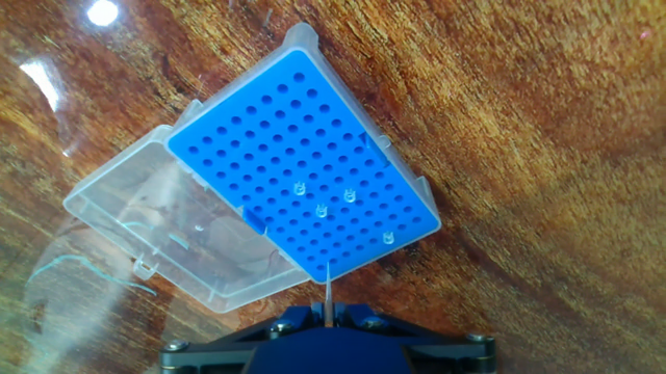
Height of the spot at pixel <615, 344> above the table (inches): 0.0
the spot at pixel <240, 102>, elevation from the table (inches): 1.4
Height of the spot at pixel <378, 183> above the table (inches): 1.3
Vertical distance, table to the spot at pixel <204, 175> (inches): 1.3
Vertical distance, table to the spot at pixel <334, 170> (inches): 1.3
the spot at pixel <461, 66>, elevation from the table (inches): 0.0
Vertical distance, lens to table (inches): 8.5
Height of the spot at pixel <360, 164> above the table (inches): 1.3
